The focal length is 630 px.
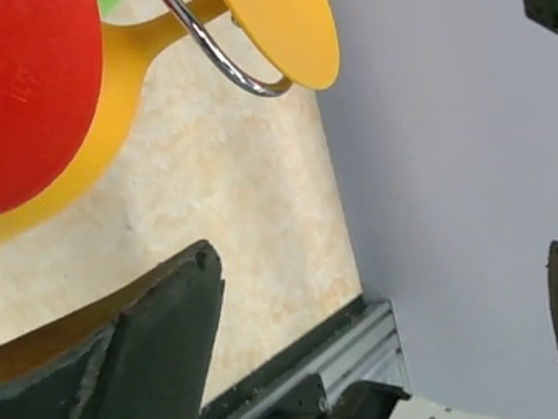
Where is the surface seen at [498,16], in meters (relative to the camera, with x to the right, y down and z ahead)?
(0.272, -0.239, 0.742)

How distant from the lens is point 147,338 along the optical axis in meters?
0.11

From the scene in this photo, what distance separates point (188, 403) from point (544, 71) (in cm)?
71.5

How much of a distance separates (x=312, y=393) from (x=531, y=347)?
1.024 feet

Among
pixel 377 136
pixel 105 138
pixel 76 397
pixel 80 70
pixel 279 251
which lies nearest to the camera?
pixel 76 397

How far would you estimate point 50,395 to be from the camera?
3.17 inches

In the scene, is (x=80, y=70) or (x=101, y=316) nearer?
(x=101, y=316)

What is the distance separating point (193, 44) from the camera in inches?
26.28

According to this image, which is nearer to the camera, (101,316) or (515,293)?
(101,316)

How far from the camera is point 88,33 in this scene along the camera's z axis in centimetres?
13.9

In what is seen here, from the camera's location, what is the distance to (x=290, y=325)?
2.398ft

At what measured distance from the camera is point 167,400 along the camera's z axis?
0.12m

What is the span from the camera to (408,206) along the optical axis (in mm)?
872

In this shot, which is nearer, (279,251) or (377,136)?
(279,251)

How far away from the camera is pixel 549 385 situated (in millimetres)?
808

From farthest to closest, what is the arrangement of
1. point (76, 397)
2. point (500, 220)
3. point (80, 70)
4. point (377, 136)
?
point (377, 136)
point (500, 220)
point (80, 70)
point (76, 397)

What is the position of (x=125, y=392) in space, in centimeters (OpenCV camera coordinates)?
(-2.3, 2.7, 10.1)

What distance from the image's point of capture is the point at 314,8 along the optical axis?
209 mm

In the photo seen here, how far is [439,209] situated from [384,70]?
0.20 meters

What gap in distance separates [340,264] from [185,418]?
717mm

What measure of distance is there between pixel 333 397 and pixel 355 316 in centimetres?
12.7

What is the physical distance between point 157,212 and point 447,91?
41.6 centimetres

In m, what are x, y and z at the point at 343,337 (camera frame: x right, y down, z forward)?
(0.084, 0.162, 0.810)
